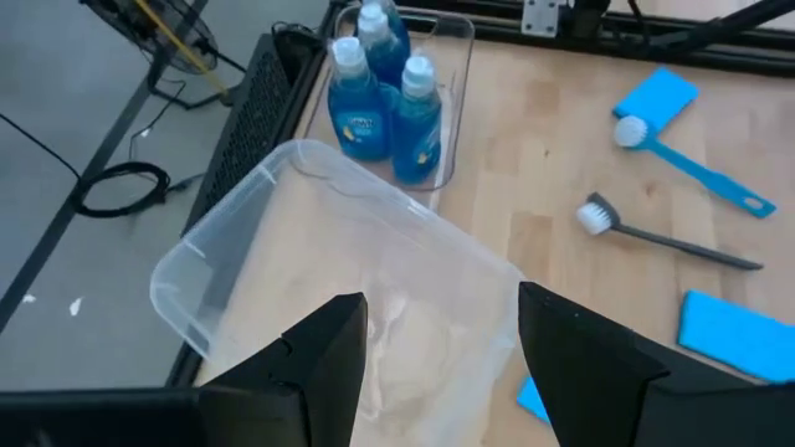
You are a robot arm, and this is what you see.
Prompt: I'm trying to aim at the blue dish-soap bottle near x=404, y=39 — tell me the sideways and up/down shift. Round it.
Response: Left 1cm / up 10cm

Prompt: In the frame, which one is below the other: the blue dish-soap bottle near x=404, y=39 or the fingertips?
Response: The fingertips

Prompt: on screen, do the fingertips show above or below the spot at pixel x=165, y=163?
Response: Below

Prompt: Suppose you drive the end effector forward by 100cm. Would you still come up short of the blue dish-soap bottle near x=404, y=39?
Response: No

